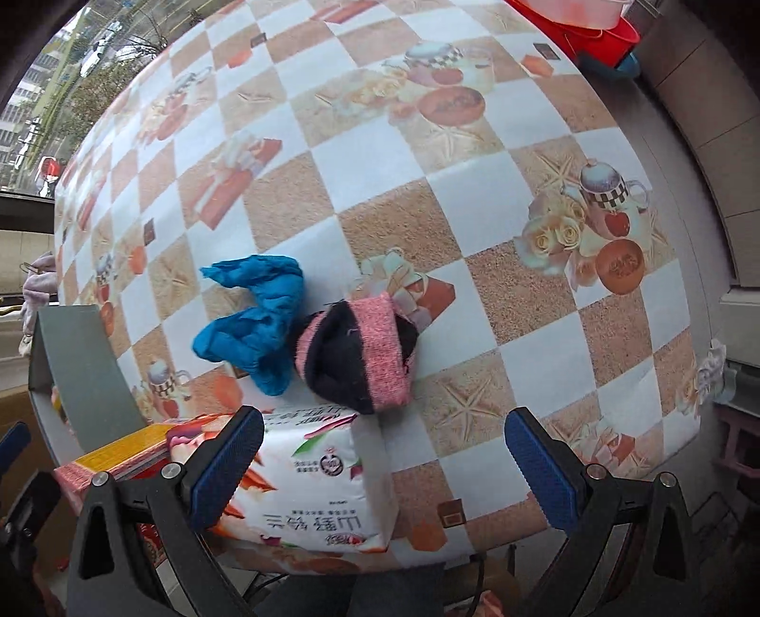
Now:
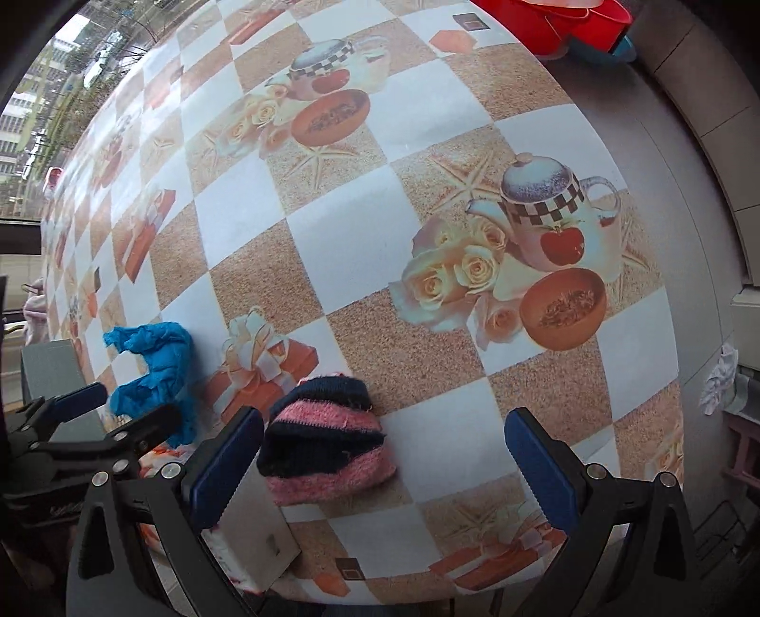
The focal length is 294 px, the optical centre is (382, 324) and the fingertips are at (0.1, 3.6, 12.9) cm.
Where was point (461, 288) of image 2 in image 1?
[560, 245]
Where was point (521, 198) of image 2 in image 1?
[592, 189]
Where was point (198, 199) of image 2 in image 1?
[316, 150]
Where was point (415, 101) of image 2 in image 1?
[518, 107]
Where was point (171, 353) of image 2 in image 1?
[288, 283]
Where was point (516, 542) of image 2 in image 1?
[594, 459]
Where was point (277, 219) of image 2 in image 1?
[416, 176]
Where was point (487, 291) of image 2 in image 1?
[575, 249]
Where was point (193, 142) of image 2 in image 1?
[300, 99]
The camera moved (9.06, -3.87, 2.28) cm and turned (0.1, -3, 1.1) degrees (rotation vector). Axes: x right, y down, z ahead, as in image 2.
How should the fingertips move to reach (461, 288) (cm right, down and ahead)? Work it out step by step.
Same point in image 1: (560, 245)
Lens distortion: too large to triangulate
Depth by eye ≈ 13.9 cm
Right of the camera = (x − centre x) × depth ÷ focal length = (461 − 382) × 13.9 ÷ 294 = 3.7 cm
Down from the camera = (y − centre y) × depth ÷ focal length = (288 − 324) × 13.9 ÷ 294 = -1.7 cm
From the fingertips = (right, down, depth) − fingertips = (3.7, -1.7, 13.9) − (0.1, 3.6, 12.9) = (3.6, -5.3, 1.0) cm
Would closing now pinch that exact spot? no
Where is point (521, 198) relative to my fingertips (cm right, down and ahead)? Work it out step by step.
Same point in image 1: (592, 189)
Lens distortion: too large to triangulate
Depth by eye ≈ 12.7 cm
Right of the camera ≈ 7.0 cm
Down from the camera ≈ -6.4 cm
From the fingertips = (right, down, depth) − fingertips = (7.0, -6.4, 12.7) − (0.1, 3.6, 12.9) = (6.9, -10.0, -0.2) cm
Would closing now pinch that exact spot? no
